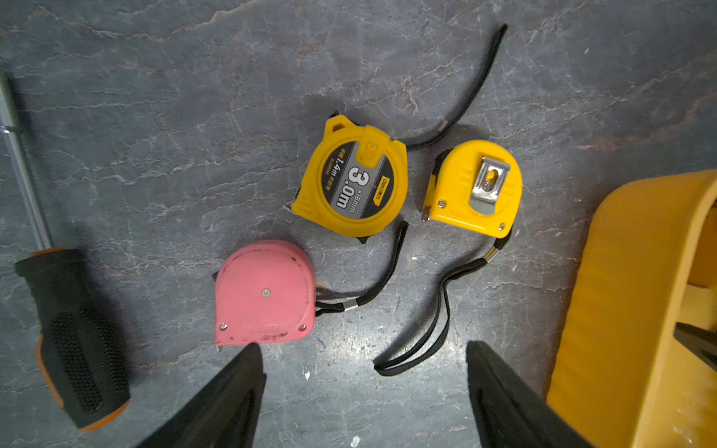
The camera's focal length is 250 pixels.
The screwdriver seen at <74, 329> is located 16 cm from the end effector's fingertips.
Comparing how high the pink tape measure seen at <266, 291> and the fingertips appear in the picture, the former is higher.
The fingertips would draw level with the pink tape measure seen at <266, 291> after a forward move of 5 cm.
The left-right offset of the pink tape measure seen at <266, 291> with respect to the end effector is 6 cm to the left.
